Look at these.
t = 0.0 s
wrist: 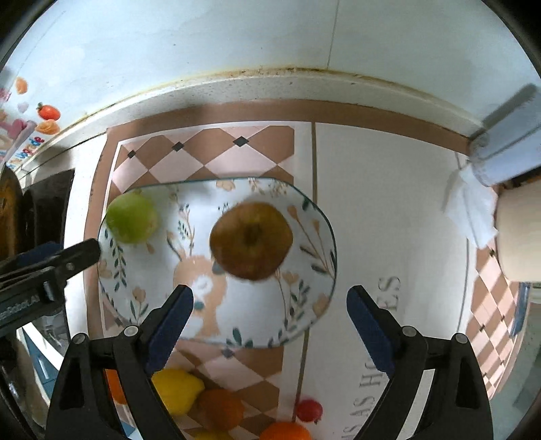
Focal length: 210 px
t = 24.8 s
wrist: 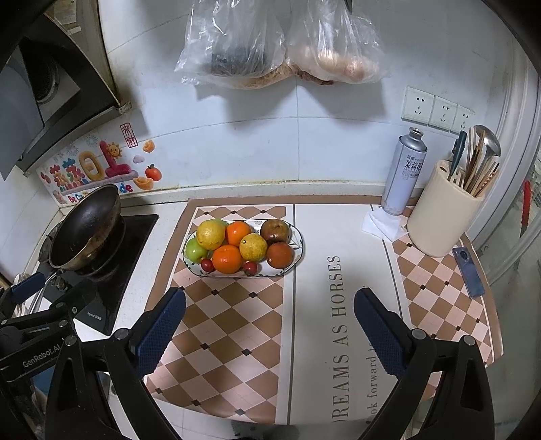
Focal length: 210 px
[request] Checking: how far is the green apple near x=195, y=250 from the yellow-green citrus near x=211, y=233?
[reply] 2.4 inches
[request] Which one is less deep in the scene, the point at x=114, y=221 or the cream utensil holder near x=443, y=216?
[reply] the cream utensil holder near x=443, y=216
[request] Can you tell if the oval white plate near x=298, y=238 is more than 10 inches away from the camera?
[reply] yes
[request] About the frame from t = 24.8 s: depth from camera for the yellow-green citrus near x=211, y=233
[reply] 16.1 inches
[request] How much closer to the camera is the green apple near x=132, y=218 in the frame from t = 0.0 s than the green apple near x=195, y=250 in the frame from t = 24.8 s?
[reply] 10.5 inches
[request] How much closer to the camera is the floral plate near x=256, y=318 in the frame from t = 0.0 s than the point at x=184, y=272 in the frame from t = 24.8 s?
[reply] 10.6 inches
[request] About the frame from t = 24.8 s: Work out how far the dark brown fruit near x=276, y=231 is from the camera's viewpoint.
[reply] 17.1 inches
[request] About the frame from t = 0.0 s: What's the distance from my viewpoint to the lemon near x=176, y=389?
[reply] 6.1 inches
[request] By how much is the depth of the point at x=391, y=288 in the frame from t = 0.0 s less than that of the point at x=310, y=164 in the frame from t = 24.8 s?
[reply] 13.2 inches
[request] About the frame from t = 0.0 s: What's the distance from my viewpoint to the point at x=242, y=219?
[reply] 5.9 inches
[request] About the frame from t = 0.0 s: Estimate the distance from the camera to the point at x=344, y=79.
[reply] 7.0 inches
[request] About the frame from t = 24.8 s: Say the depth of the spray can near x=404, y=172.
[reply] 16.4 inches
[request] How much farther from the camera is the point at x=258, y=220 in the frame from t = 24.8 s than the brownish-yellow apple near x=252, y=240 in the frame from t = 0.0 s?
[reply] 14.3 inches
